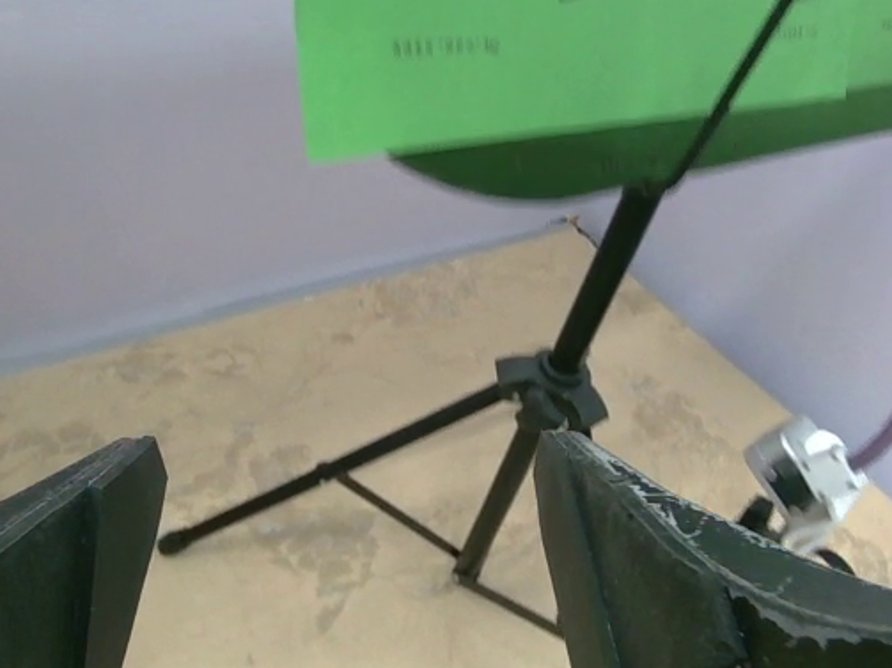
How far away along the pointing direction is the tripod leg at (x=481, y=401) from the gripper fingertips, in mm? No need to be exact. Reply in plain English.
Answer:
191mm or so.
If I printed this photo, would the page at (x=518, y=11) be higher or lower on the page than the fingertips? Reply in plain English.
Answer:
The page at (x=518, y=11) is higher in the photo.
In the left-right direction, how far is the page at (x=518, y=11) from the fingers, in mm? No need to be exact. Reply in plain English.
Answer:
38mm right or so.
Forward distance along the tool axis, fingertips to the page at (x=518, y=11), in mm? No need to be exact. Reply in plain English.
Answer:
Approx. 95mm.
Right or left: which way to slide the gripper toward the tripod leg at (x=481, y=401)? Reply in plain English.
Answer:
That's right.
